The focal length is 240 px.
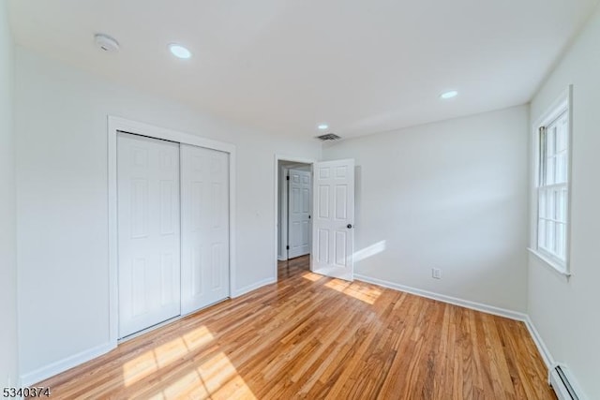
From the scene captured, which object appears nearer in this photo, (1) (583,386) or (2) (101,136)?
(1) (583,386)

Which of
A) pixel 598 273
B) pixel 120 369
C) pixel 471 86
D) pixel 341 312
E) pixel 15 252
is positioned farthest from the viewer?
pixel 341 312

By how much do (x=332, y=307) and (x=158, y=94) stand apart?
3.03 m

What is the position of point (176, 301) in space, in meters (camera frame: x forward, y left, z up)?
(2.61, 1.36, -1.11)

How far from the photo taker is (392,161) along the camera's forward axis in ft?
11.6

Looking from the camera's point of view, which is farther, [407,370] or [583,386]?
[407,370]

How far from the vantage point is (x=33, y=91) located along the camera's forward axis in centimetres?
170

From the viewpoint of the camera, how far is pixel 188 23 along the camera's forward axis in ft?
4.62

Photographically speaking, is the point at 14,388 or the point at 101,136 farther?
the point at 101,136

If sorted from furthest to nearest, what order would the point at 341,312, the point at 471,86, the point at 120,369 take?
the point at 341,312, the point at 471,86, the point at 120,369

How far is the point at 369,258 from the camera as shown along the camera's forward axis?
3752mm

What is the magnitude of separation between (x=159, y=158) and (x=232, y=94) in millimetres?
998

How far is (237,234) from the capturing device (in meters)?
3.21

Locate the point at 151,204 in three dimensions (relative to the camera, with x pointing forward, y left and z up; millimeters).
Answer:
(2387, 1494, -47)

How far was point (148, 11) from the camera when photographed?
1.32 m

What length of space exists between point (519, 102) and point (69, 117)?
4228 millimetres

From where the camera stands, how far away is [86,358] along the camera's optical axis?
1938 mm

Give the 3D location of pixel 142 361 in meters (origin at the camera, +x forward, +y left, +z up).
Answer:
(1.94, 1.28, -1.32)

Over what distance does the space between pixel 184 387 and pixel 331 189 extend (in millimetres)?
3093

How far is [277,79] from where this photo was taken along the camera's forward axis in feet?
6.73

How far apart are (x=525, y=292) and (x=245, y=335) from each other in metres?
3.03

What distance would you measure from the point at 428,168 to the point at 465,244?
106cm

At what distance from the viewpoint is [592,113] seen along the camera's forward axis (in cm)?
139
